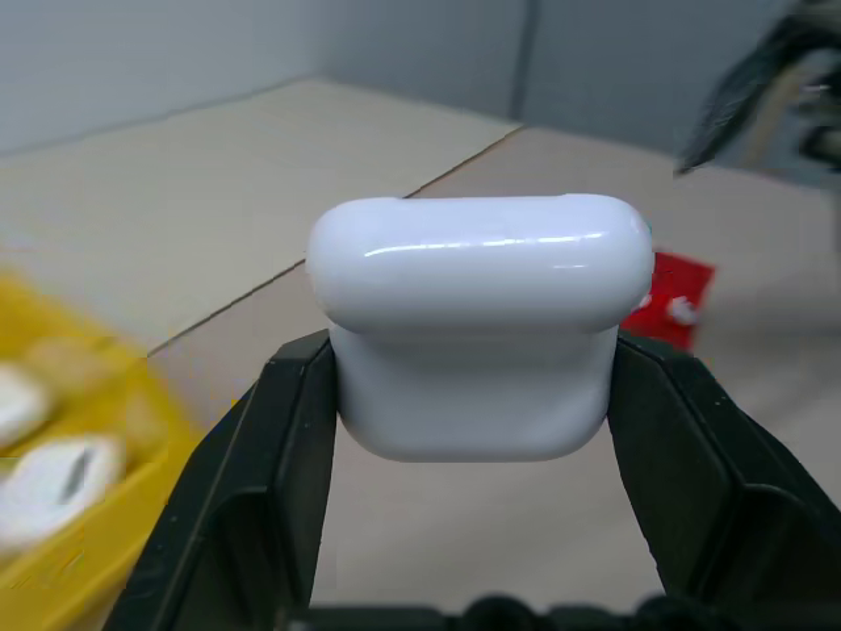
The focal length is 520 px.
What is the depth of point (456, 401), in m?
0.088
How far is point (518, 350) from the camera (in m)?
0.084
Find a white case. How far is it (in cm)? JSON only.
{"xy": [480, 322], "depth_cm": 7.6}
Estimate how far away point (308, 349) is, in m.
0.087
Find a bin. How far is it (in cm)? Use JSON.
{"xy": [66, 527], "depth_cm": 16.3}
